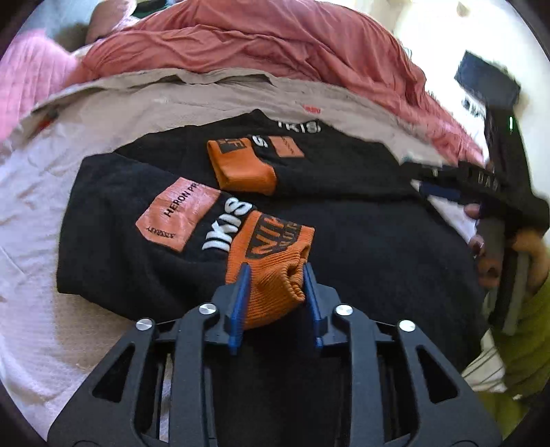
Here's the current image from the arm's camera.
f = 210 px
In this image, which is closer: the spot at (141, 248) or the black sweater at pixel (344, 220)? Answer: spot at (141, 248)
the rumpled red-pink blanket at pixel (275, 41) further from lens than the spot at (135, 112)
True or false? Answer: True.
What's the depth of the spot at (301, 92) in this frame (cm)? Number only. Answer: 50.3
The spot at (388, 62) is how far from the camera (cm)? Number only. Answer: 60.1
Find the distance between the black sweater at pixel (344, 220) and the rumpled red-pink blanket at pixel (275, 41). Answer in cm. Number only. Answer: 56.3
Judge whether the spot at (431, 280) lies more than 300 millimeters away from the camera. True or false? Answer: False.
